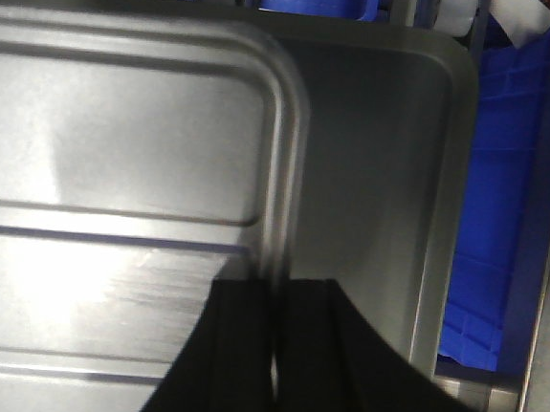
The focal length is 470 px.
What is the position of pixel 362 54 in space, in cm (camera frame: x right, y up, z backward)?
(4.7, 8.2, -25.0)

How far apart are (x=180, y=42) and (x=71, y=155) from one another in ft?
0.138

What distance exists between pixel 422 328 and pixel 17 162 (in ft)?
0.698

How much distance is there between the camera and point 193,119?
12.1 cm

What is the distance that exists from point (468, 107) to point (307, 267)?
0.122 metres

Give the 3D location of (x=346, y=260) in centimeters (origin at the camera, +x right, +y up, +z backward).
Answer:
(3.9, -3.0, -26.1)

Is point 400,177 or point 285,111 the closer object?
point 285,111

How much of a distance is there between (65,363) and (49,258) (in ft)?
0.109

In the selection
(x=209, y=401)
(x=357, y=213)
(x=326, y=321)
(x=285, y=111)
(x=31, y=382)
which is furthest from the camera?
(x=357, y=213)

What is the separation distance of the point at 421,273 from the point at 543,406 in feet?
0.304

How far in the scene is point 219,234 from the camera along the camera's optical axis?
0.420 feet

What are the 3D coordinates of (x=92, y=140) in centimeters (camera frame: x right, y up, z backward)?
(-4.9, 1.7, -12.3)

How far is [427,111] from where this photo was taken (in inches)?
10.12

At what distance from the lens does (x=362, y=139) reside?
0.257 metres

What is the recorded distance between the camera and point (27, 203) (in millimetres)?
125

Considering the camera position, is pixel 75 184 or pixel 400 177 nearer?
pixel 75 184

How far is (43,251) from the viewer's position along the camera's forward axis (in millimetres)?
129

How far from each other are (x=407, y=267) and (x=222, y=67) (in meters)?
0.184

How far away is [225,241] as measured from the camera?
12.8 cm

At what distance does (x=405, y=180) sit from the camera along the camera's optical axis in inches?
10.27

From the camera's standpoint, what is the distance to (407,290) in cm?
26.2

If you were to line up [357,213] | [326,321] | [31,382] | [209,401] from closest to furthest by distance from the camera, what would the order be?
[209,401] < [326,321] < [31,382] < [357,213]

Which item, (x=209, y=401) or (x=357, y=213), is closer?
(x=209, y=401)
